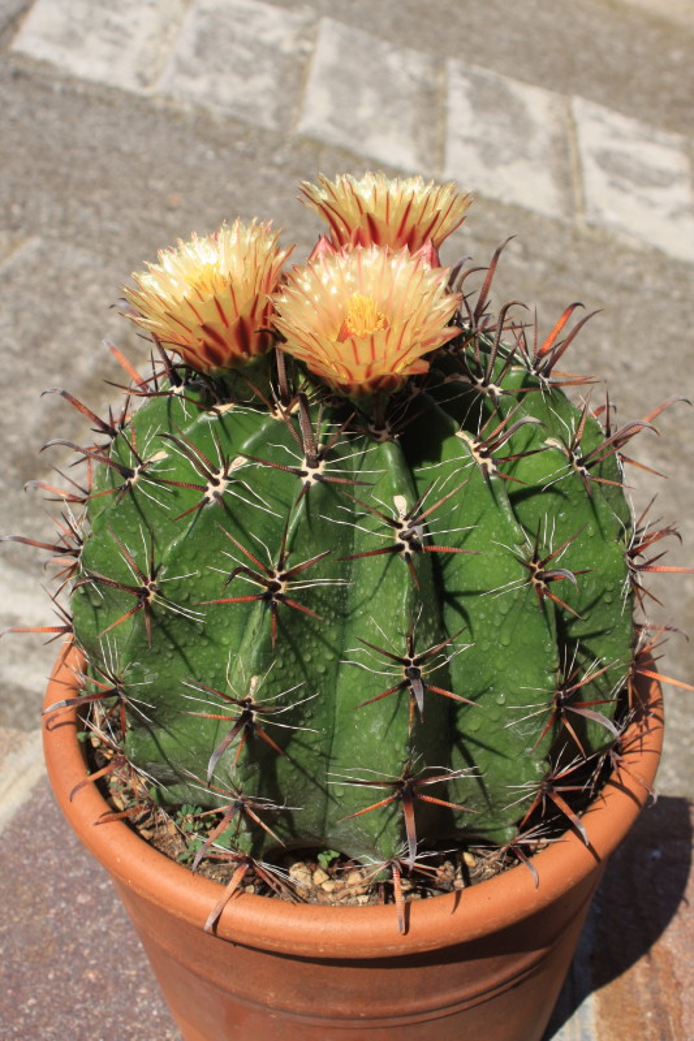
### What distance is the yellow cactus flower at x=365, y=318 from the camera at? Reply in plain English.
Somewhere near 18.1 inches.

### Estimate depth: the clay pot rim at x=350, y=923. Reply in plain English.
19.4 inches.

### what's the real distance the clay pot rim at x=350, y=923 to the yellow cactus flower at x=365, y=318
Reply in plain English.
approx 7.4 inches

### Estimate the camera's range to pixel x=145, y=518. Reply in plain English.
19.4 inches.

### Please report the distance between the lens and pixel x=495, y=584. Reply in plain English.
I'd say 19.2 inches.

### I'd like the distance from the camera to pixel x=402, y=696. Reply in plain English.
Close to 18.9 inches.

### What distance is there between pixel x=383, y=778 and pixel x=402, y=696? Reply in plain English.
approx 1.2 inches

